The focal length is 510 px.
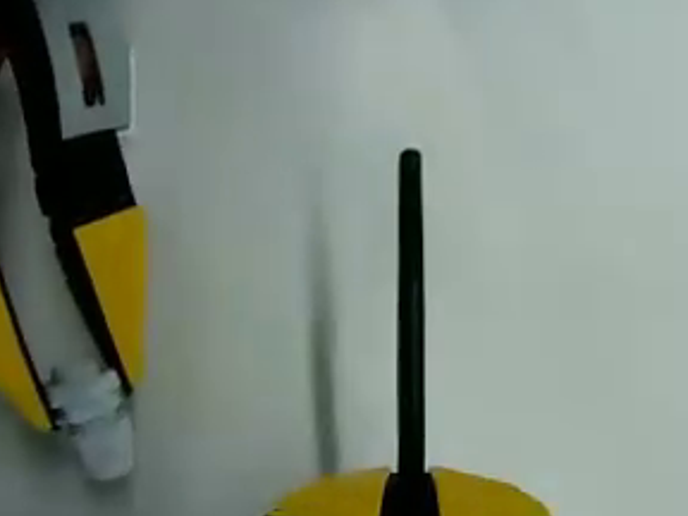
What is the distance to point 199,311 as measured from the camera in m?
0.173

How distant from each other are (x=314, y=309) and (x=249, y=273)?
27 millimetres

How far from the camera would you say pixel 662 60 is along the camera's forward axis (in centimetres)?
27.8

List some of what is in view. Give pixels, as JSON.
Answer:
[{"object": "black cable", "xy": [409, 323]}]

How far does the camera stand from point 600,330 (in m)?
0.183

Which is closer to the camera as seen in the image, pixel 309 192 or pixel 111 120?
pixel 111 120

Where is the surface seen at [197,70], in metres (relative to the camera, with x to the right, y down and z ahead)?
(-0.073, -0.089, 0.226)

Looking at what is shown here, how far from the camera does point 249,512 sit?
144mm

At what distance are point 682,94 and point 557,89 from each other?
0.106 m

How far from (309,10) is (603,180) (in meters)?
0.179

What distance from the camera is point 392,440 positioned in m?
0.159

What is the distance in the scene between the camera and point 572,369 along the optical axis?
17.5 centimetres

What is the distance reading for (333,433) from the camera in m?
0.158

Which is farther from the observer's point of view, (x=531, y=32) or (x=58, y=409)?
(x=531, y=32)

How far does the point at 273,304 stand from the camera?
0.177 m

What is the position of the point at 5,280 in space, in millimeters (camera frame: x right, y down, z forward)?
(-135, 11, 169)

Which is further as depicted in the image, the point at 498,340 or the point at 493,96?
the point at 493,96
